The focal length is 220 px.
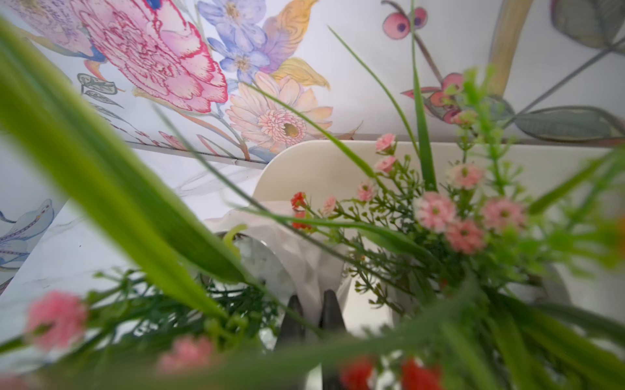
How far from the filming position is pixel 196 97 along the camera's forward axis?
25.4 centimetres

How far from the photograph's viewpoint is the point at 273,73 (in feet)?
0.592

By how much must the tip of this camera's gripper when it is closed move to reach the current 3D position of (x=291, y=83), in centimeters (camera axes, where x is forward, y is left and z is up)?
(8.8, 1.2, 13.1)

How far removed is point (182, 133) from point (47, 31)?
0.166 metres

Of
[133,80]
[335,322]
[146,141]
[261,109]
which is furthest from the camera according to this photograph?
[146,141]

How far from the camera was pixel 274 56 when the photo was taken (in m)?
0.165

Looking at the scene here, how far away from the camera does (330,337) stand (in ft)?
0.215

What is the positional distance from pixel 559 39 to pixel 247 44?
0.177 metres

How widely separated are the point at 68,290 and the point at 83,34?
34.9 cm

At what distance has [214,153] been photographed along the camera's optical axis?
0.394 metres

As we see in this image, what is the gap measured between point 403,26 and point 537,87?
8.0 centimetres

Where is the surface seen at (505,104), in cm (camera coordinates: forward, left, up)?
(13.4, -12.3, 4.7)

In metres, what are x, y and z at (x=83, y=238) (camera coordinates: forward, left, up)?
(0.383, 0.389, -0.085)

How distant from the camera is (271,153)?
30.7 centimetres

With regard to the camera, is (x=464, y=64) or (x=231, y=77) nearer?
(x=464, y=64)

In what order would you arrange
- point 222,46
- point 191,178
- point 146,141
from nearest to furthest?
point 222,46
point 191,178
point 146,141

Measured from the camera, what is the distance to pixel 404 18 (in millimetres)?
114

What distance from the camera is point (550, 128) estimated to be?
13.5 centimetres

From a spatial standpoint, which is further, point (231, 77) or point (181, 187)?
point (181, 187)

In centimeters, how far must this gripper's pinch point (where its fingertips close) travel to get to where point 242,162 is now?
26.4

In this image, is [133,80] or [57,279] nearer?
[133,80]

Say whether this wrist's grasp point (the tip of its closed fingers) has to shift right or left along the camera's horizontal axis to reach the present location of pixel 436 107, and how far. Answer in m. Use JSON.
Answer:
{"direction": "right", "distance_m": 0.090}

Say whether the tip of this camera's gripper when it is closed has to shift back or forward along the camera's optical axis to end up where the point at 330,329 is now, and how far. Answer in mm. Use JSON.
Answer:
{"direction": "back", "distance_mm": 27}

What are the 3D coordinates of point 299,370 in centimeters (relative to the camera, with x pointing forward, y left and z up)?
(5.9, 0.2, -4.6)

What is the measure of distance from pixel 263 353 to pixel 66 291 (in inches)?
18.38

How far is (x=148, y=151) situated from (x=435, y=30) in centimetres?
48.9

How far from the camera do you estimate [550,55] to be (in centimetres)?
10.6
